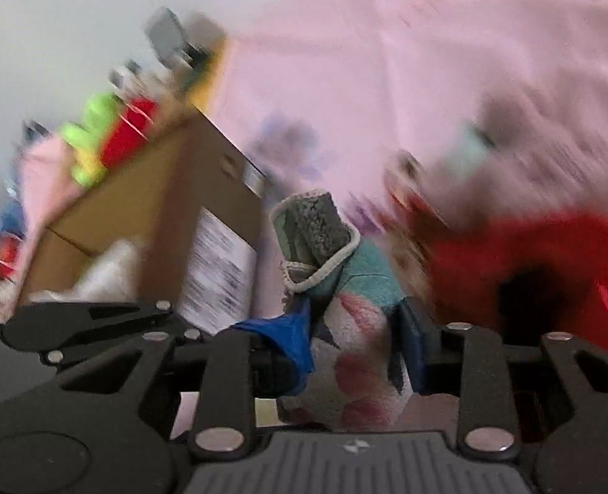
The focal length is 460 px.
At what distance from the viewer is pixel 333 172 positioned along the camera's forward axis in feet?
1.308

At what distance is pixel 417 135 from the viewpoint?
13.98 inches

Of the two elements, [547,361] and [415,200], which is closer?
[547,361]

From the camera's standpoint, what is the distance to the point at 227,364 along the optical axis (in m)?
0.087

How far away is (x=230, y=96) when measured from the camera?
24.65 inches

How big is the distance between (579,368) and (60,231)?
23.98 inches

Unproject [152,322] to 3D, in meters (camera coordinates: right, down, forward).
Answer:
(-0.065, 0.033, 0.187)

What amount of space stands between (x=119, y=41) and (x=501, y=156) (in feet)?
2.614

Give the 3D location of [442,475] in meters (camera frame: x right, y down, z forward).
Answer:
(0.018, 0.032, 0.056)

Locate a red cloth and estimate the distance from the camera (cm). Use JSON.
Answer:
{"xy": [578, 274], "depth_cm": 16.7}

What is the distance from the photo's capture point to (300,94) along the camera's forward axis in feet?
1.659

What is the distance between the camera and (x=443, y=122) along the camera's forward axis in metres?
0.344

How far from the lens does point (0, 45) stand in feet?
2.501

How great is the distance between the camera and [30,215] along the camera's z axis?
84.4 centimetres

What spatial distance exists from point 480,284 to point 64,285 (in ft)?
1.725

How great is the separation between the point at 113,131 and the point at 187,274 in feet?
1.859

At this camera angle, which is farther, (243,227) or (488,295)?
(243,227)

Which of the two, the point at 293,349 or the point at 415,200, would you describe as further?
the point at 415,200

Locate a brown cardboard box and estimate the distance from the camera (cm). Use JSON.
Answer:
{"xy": [164, 224], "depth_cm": 32.2}
